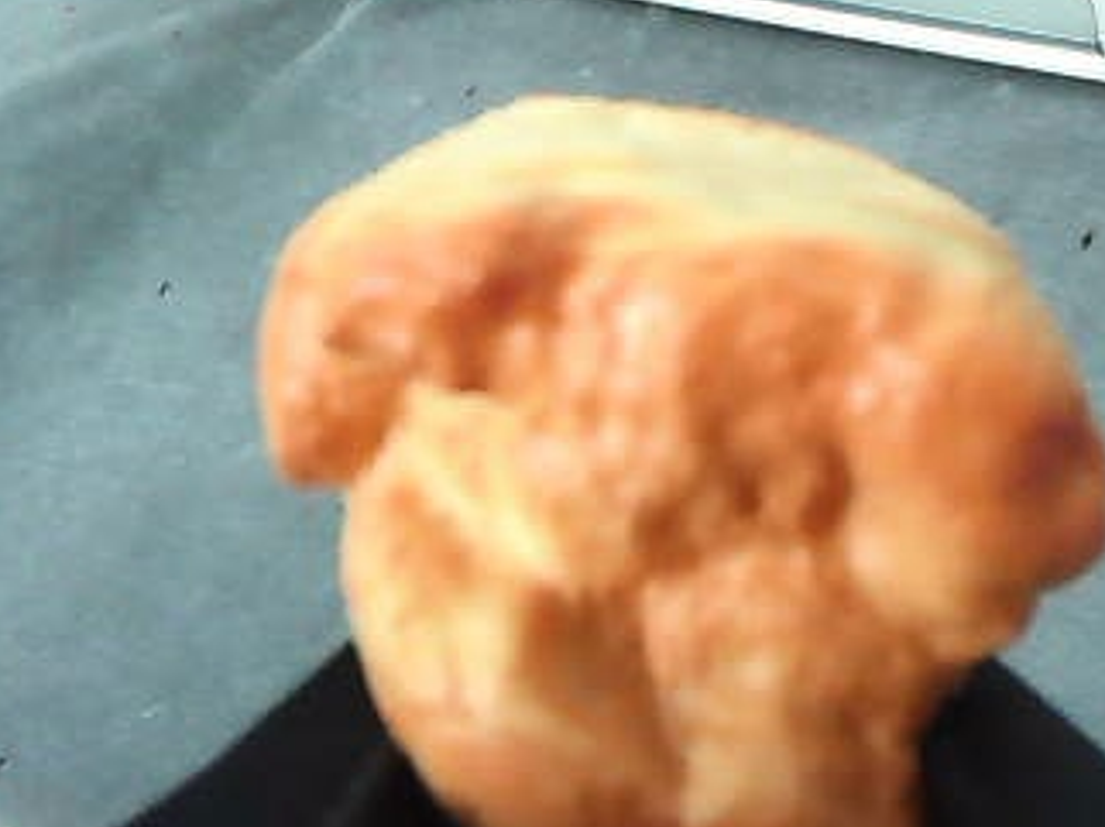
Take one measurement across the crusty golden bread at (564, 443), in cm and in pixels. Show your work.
True size ≈ 4.4 cm
Edges: (277, 274), (963, 678)
Size in the image = √((963 - 277)² + (678 - 274)²) = 796 px
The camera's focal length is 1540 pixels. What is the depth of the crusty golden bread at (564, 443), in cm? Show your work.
Depth = focal length · true size / size in the image = 1540 · 4.4 / 796 = 8.5 cm
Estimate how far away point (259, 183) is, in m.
0.53
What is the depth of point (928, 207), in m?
0.10
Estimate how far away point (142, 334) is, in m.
0.51
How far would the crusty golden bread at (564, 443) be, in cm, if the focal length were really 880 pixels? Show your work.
Depth = focal length · true size / size in the image = 880 · 4.4 / 796 = 4.9 cm
